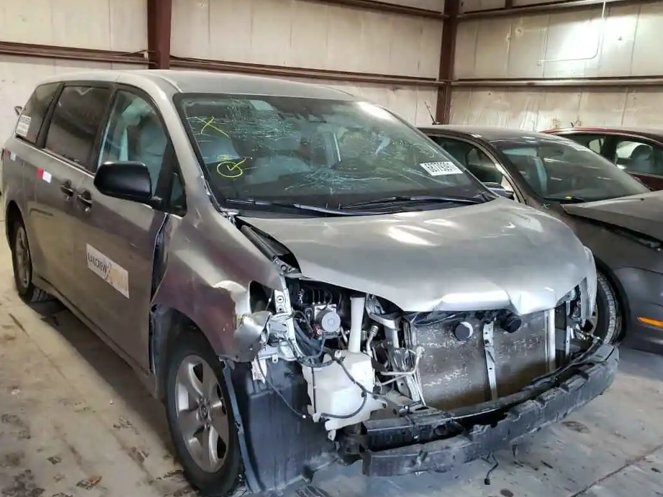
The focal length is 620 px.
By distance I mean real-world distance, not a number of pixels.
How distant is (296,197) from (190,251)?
0.47 metres

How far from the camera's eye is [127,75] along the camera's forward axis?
299 centimetres

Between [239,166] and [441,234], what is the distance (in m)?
0.83

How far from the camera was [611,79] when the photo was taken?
1124cm

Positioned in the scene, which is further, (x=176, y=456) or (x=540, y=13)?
(x=540, y=13)

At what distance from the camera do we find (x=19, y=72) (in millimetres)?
8936

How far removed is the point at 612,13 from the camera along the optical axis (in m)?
11.2

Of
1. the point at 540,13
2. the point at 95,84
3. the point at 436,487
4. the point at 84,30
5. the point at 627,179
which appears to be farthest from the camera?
the point at 540,13

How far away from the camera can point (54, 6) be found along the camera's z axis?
29.7ft

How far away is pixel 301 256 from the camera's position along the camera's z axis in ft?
6.22

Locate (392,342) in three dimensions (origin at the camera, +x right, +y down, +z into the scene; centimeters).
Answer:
(20, 31, 204)

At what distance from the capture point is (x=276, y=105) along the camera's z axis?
112 inches

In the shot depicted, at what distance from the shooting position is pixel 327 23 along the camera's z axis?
12.0 meters

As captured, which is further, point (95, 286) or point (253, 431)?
point (95, 286)

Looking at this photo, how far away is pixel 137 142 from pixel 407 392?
1.63 metres

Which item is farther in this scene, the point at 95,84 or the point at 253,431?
the point at 95,84

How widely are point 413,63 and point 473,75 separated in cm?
135

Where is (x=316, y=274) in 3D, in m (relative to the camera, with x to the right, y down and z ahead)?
(-0.05, 0.08, 1.87)

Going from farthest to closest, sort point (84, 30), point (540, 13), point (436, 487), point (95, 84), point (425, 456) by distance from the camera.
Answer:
point (540, 13)
point (84, 30)
point (95, 84)
point (436, 487)
point (425, 456)

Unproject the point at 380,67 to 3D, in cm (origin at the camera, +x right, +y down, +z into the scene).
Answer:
(101, -377, 1290)

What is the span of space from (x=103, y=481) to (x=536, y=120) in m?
11.7

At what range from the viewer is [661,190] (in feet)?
14.7

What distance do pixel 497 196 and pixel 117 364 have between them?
2.22 m
